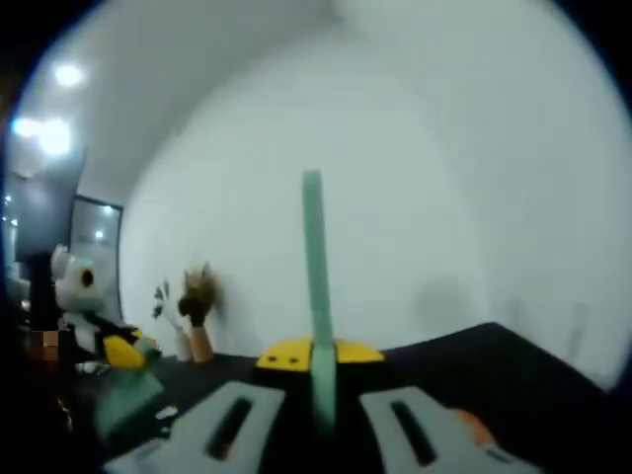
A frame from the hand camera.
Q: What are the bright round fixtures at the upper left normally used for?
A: They are normally used to light up the room.
Q: Check if pixel [356, 106] is closer to camera than pixel [412, 158]. (yes/no)
A: no
Q: Determine whether pixel [467, 232] is located at a distance greater than 20 centimetres from the camera. (yes/no)
A: yes
Q: camera to the spot at [316, 267] distance pls
Use cm. Number only.
A: 8.6
Q: Looking at this photo, what's the depth of pixel [206, 158] in cm? Number only.
A: 90.5
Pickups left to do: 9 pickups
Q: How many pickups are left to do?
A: There are 9 pickups left to do.
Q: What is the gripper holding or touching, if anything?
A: Possibly a thin green strip, but contact is unclear.
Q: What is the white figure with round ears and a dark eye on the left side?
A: A stuffed toy or figurine of an animal
